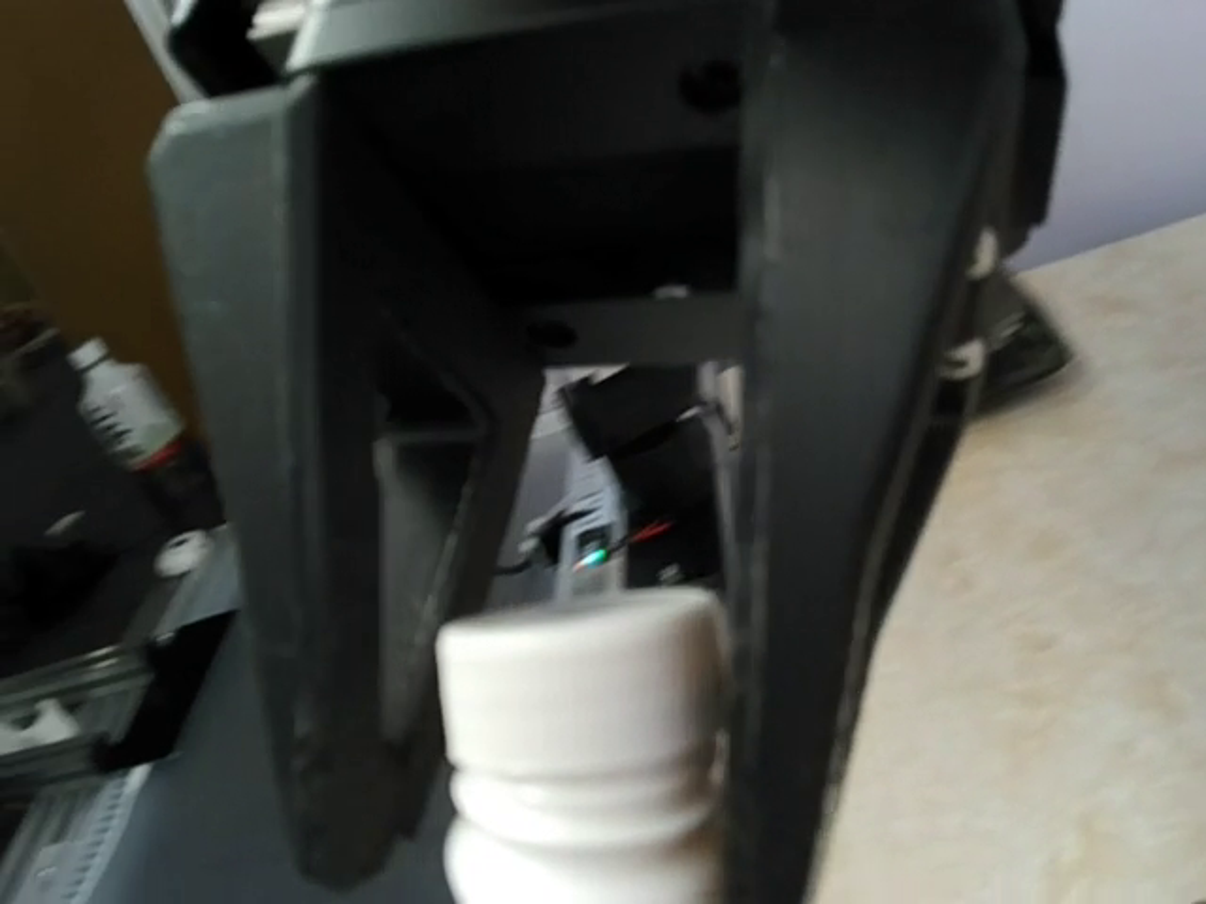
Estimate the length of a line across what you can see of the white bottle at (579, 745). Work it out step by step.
Actual size ~ 2.3 cm
Edges: (449, 745), (715, 745)
Size in the image = 715 - 449 = 266 px
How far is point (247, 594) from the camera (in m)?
0.087
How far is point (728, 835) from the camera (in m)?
0.075
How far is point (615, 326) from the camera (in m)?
0.128
